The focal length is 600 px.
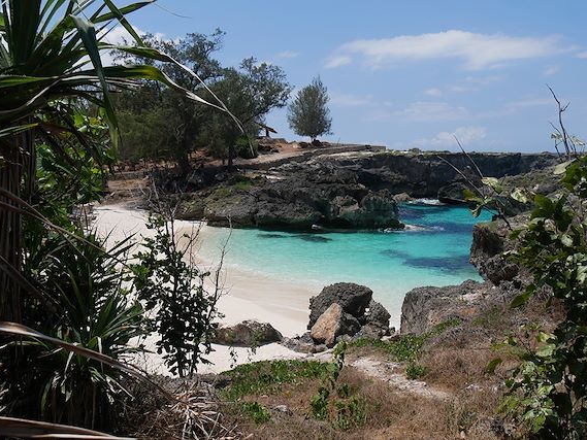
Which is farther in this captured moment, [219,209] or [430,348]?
[219,209]

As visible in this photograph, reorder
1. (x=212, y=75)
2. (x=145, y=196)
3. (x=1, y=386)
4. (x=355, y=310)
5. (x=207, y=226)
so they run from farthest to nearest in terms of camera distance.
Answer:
(x=212, y=75) → (x=207, y=226) → (x=355, y=310) → (x=145, y=196) → (x=1, y=386)

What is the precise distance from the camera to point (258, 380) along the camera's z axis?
856cm

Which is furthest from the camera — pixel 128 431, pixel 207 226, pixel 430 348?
pixel 207 226

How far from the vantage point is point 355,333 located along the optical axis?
44.7 ft

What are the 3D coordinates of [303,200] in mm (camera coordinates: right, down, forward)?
(645, -1228, 37472)

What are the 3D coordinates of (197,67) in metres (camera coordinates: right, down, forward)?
(-7.39, -11.76, 46.03)

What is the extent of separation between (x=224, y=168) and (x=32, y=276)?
43223mm

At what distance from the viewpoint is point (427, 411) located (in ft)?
20.9

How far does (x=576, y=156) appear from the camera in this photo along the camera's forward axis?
386cm

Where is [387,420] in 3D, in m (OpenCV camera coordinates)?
(1.00, 2.15, 6.40)

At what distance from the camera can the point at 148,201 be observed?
7.46m

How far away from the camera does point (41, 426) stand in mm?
1023

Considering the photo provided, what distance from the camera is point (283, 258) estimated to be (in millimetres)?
26967

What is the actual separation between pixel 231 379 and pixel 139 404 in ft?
14.9

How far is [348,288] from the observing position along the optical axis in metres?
14.9

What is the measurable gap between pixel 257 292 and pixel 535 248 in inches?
639

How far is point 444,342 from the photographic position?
919cm

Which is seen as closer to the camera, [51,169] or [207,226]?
[51,169]

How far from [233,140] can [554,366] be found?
41318 millimetres

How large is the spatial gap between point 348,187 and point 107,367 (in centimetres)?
3660

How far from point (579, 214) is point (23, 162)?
11.9ft

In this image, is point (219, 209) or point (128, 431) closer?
point (128, 431)
